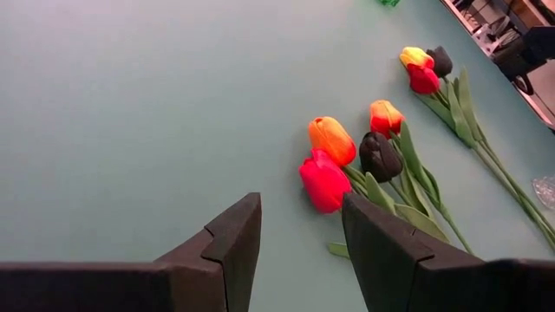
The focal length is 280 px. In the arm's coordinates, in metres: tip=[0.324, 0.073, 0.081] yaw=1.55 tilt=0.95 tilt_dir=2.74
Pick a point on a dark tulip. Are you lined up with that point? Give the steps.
Dark tulip: pixel (380, 159)
Going straight down, the gripper lands at: (230, 249)
Offset right in the picture ~ 0.119 m
Offset up in the picture ~ 0.081 m
Picture right, in the arm's axes = (cos(yaw), sin(yaw)) = (cos(1.55), sin(1.55)) = (0.021, 1.000)
Picture up, in the arm's axes = (-sin(yaw), cos(yaw)) = (-1.000, 0.021)
Move = offset right * picture right + offset up * picture up = 0.119 * (0.021, 1.000) + 0.081 * (-1.000, 0.021) = (-0.079, 0.121) m
Goal = tip + move = (0.324, 0.073) + (-0.079, 0.121) = (0.245, 0.194) m
Length of the move = sqrt((-0.079)**2 + 0.121**2) = 0.145 m
Lined up (within 0.02 m)? 0.145 >= 0.02, so no
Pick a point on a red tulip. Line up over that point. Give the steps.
Red tulip: pixel (326, 183)
Going straight down, the gripper lands at: (230, 249)
Offset right in the picture ~ 0.060 m
Offset up in the picture ~ 0.048 m
Picture right, in the arm's axes = (cos(yaw), sin(yaw)) = (cos(1.55), sin(1.55)) = (0.021, 1.000)
Picture up, in the arm's axes = (-sin(yaw), cos(yaw)) = (-1.000, 0.021)
Move = offset right * picture right + offset up * picture up = 0.060 * (0.021, 1.000) + 0.048 * (-1.000, 0.021) = (-0.047, 0.061) m
Goal = tip + move = (0.324, 0.073) + (-0.047, 0.061) = (0.277, 0.134) m
Length of the move = sqrt((-0.047)**2 + 0.061**2) = 0.077 m
Lined up to begin with (within 0.02 m)? 0.077 >= 0.02, so no
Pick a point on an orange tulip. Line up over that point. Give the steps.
Orange tulip: pixel (330, 139)
Going straight down, the gripper lands at: (230, 249)
Offset right in the picture ~ 0.065 m
Offset up in the picture ~ 0.086 m
Picture right, in the arm's axes = (cos(yaw), sin(yaw)) = (cos(1.55), sin(1.55)) = (0.021, 1.000)
Picture up, in the arm's axes = (-sin(yaw), cos(yaw)) = (-1.000, 0.021)
Move = offset right * picture right + offset up * picture up = 0.065 * (0.021, 1.000) + 0.086 * (-1.000, 0.021) = (-0.085, 0.067) m
Goal = tip + move = (0.324, 0.073) + (-0.085, 0.067) = (0.239, 0.140) m
Length of the move = sqrt((-0.085)**2 + 0.067**2) = 0.108 m
Lined up to begin with (within 0.02 m)? 0.108 >= 0.02, so no
